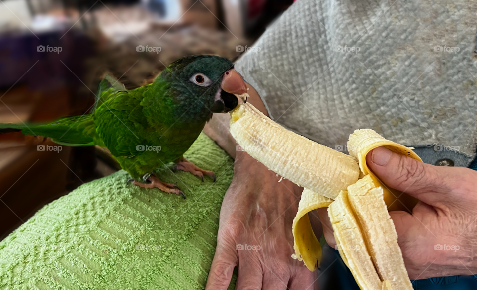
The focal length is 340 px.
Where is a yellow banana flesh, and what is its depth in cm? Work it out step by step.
Pixel: (292, 153)
Edges: (231, 119), (351, 183)
Size in pixels = √((351 - 231)² + (183 - 119)²) = 136 px
Physical size ≈ 9.5 cm
Depth = focal length · physical size / size in pixels = 340 · 9.5 / 136 = 23.8 cm
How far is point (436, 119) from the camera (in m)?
0.327
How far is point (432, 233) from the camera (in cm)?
23.9
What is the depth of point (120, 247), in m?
0.298
